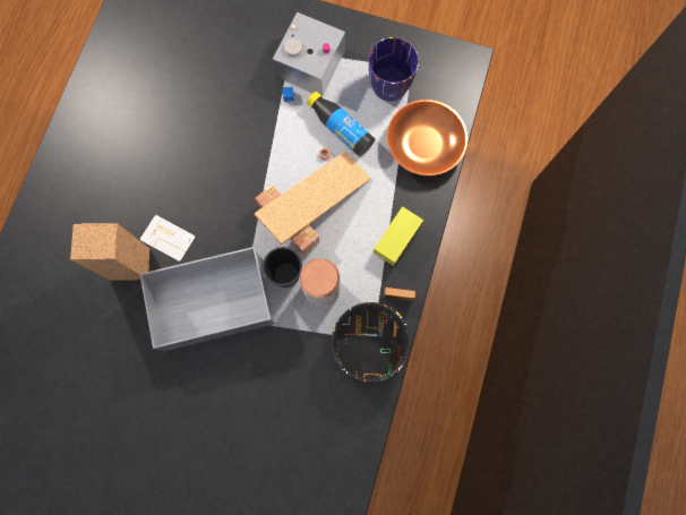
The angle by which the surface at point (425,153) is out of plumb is 90 deg.
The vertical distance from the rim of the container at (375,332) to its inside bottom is 1.9 inches.
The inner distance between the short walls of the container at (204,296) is 7.6 inches.
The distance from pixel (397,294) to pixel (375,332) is 3.1 inches.
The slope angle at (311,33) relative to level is 0 deg.
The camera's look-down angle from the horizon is 78 deg.
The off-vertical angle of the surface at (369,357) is 90 deg.
